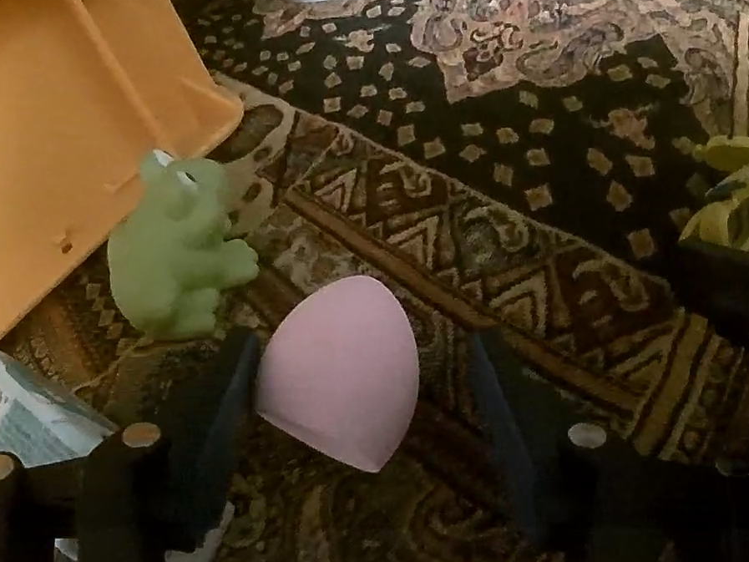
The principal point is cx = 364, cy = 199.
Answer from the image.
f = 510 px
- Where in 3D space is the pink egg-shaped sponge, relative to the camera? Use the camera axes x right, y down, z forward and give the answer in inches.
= (-0.2, 1.3, 4.1)
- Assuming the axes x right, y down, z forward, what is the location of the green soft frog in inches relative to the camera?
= (-2.2, 0.5, 5.9)
